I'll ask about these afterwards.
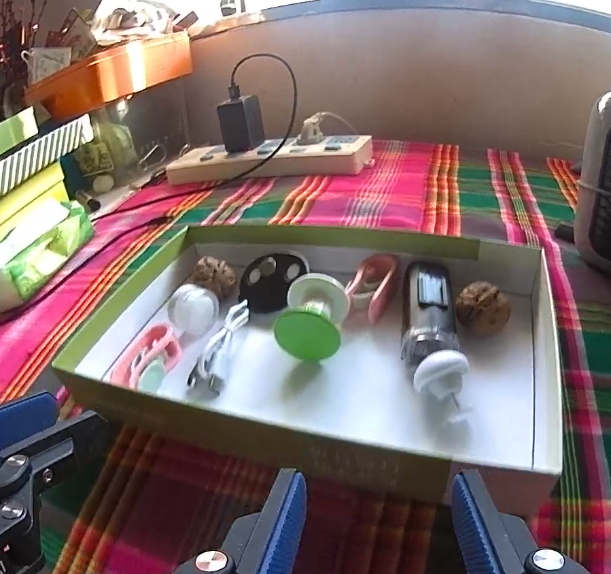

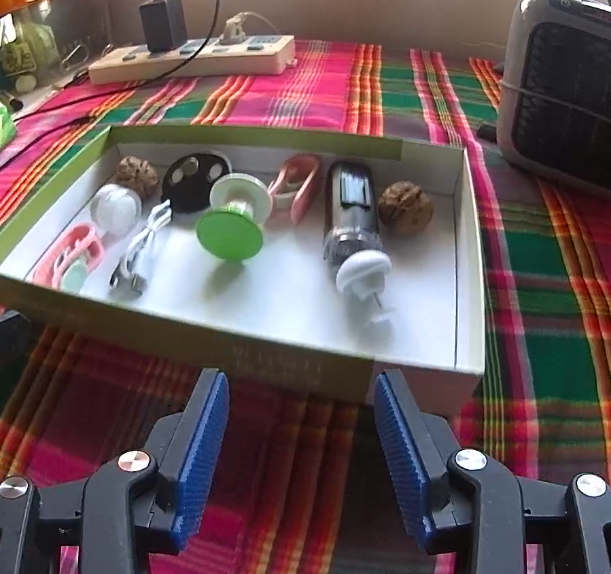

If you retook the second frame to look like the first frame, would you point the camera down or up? Up.
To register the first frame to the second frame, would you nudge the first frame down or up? Up.
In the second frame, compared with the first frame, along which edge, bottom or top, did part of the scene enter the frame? Bottom.
